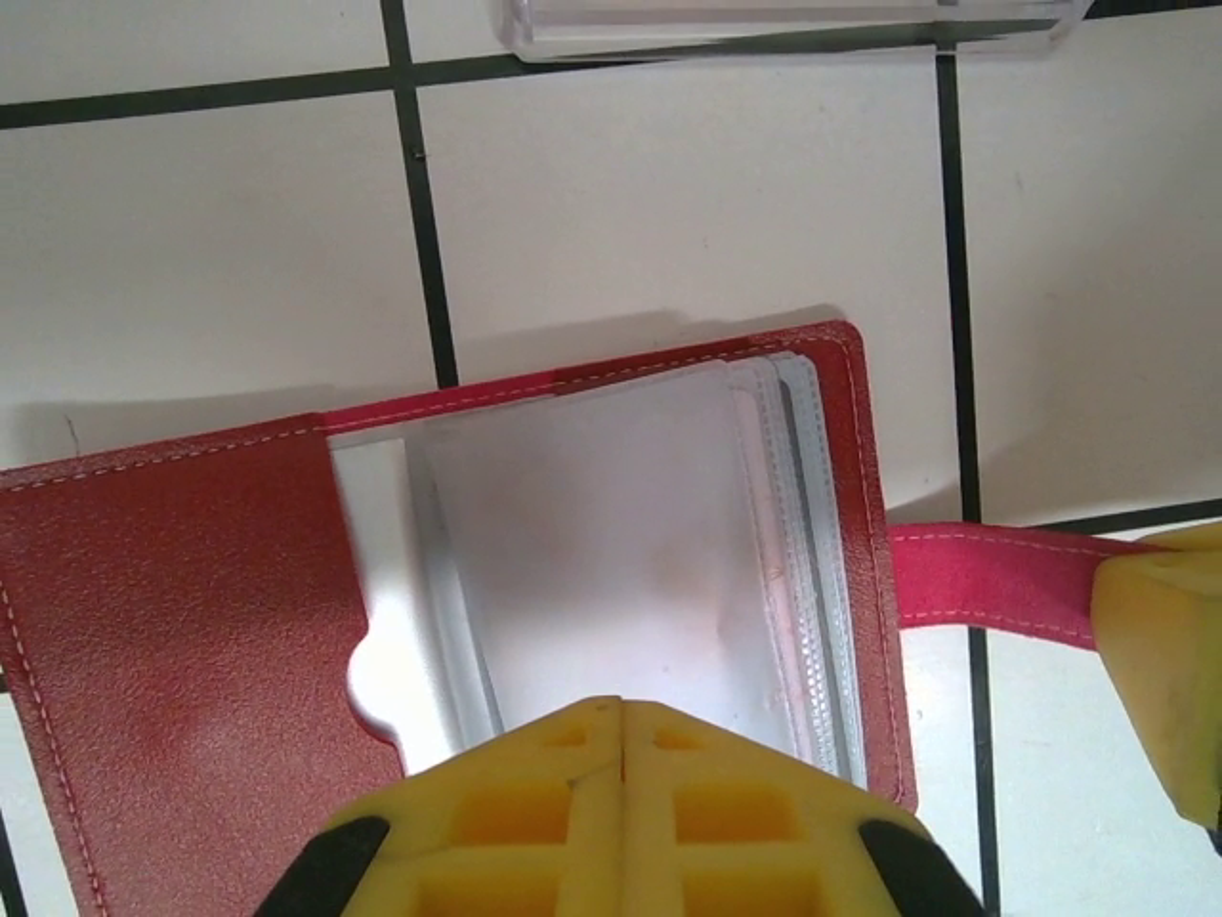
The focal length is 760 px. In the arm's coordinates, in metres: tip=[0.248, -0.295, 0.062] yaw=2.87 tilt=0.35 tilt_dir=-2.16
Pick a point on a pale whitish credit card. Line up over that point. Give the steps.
Pale whitish credit card: pixel (592, 554)
Where the gripper would land: (587, 617)
Error right in the picture: about 0.001 m
Error up in the picture: about 0.012 m
Picture right, in the arm's axes = (cos(yaw), sin(yaw)) = (cos(2.87), sin(2.87)) = (-0.963, 0.268)
Picture up, in the arm's axes = (-sin(yaw), cos(yaw)) = (-0.268, -0.963)
Move = error right * picture right + error up * picture up = 0.001 * (-0.963, 0.268) + 0.012 * (-0.268, -0.963) = (-0.004, -0.011) m
Target = tip + move = (0.248, -0.295) + (-0.004, -0.011) = (0.244, -0.306) m
Distance to move = sqrt((-0.004)^2 + (-0.011)^2) = 0.012 m
Lined up already (within 0.02 m)? 0.012 < 0.02, so yes
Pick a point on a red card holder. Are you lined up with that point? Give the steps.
Red card holder: pixel (172, 629)
Where the gripper would land: (587, 617)
Error right in the picture: about -0.073 m
Error up in the picture: about 0.000 m
Picture right, in the arm's axes = (cos(yaw), sin(yaw)) = (cos(2.87), sin(2.87)) = (-0.963, 0.268)
Picture up, in the arm's axes = (-sin(yaw), cos(yaw)) = (-0.268, -0.963)
Move = error right * picture right + error up * picture up = -0.073 * (-0.963, 0.268) + 0.000 * (-0.268, -0.963) = (0.070, -0.020) m
Target = tip + move = (0.248, -0.295) + (0.070, -0.020) = (0.318, -0.315) m
Distance to move = sqrt(0.070^2 + (-0.020)^2) = 0.073 m
Lined up (within 0.02 m)? 0.073 >= 0.02, so no
